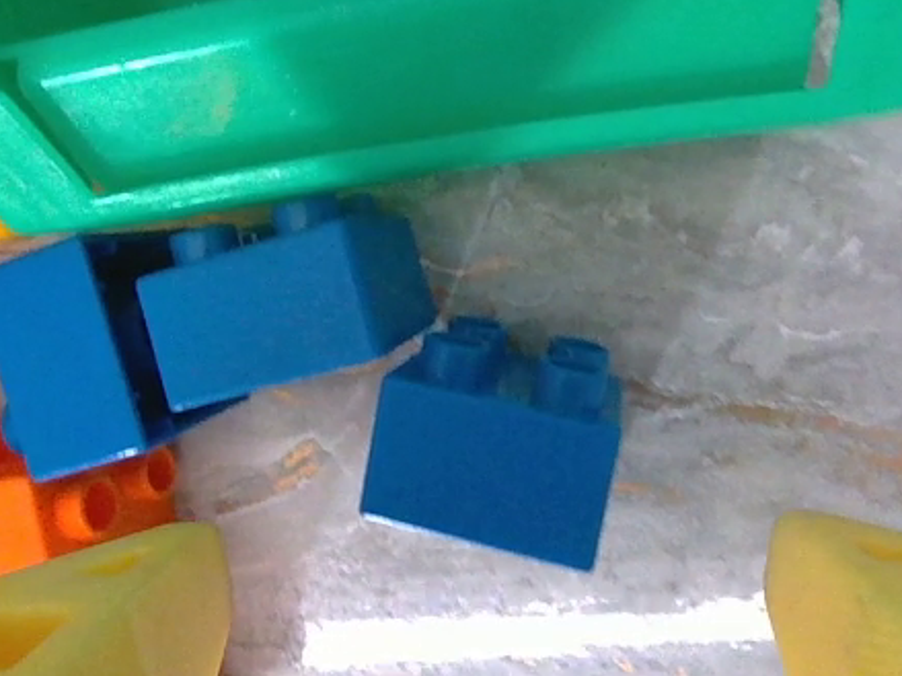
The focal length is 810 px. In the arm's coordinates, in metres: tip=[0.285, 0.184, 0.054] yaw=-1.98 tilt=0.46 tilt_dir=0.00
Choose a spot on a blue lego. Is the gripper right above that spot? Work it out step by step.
Blue lego: at (494, 453)
Going straight down, the gripper lands at: (511, 529)
Gap right in the picture ≈ -0.002 m
Gap up in the picture ≈ 0.010 m
Picture right, in the arm's axes = (cos(yaw), sin(yaw)) = (cos(-1.98), sin(-1.98)) = (-0.398, -0.917)
Picture up, in the arm's axes = (-sin(yaw), cos(yaw)) = (0.917, -0.398)
Move = gap right * picture right + gap up * picture up = -0.002 * (-0.398, -0.917) + 0.010 * (0.917, -0.398) = (0.010, -0.002) m
New position = tip + move = (0.285, 0.184) + (0.010, -0.002) = (0.295, 0.182) m
Distance to move = sqrt(0.010^2 + (-0.002)^2) = 0.010 m
Lined up (within 0.02 m)? 0.010 < 0.02, so yes
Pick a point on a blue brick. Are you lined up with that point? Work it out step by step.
Blue brick: at (315, 298)
Going straight down, the gripper lands at: (511, 529)
Gap right in the picture ≈ -0.025 m
Gap up in the picture ≈ 0.030 m
Picture right, in the arm's axes = (cos(yaw), sin(yaw)) = (cos(-1.98), sin(-1.98)) = (-0.398, -0.917)
Picture up, in the arm's axes = (-sin(yaw), cos(yaw)) = (0.917, -0.398)
Move = gap right * picture right + gap up * picture up = -0.025 * (-0.398, -0.917) + 0.030 * (0.917, -0.398) = (0.037, 0.011) m
New position = tip + move = (0.285, 0.184) + (0.037, 0.011) = (0.322, 0.195) m
Distance to move = sqrt(0.037^2 + 0.011^2) = 0.039 m
Lined up (within 0.02 m)? 0.039 >= 0.02, so no
